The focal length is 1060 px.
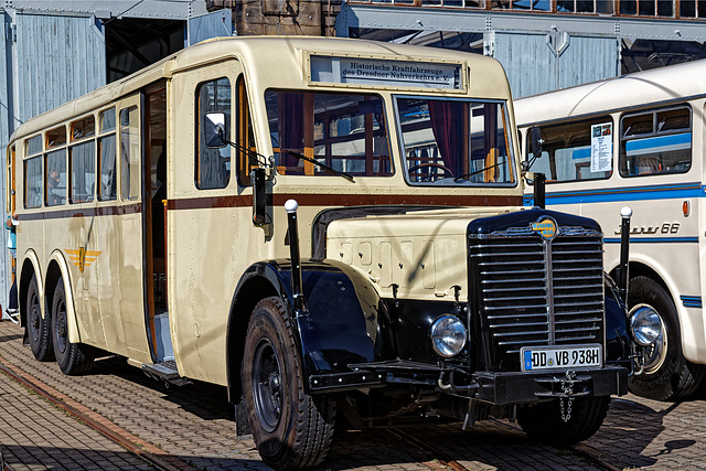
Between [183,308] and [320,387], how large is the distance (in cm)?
235

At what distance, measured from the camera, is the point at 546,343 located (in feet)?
19.7

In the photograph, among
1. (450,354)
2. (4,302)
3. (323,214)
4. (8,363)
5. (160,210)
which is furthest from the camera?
(4,302)

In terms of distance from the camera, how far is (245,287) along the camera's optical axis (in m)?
6.96

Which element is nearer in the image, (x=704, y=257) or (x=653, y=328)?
(x=653, y=328)

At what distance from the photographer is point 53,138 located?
463 inches

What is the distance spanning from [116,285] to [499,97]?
12.4 ft

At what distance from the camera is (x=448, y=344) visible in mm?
5875

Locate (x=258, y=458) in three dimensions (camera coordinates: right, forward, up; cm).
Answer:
(-62, 698, -147)

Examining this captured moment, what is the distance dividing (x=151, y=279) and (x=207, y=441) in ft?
5.60

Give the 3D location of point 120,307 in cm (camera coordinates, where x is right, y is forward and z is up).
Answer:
(-203, 924, -63)

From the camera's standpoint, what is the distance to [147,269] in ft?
28.3

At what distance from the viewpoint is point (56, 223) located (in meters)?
11.4

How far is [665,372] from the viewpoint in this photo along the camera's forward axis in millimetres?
9828

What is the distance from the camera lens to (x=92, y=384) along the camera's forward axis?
10.5 metres

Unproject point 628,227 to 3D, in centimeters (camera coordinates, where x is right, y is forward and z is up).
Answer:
(178, 684, 5)

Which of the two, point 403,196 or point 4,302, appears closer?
point 403,196

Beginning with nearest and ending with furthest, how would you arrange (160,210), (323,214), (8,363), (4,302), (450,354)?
1. (450,354)
2. (323,214)
3. (160,210)
4. (8,363)
5. (4,302)

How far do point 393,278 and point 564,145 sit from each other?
565 centimetres

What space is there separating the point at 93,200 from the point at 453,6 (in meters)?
13.2

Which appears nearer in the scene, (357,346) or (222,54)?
(357,346)

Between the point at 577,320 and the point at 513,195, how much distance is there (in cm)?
184

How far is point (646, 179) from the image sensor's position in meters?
10.2
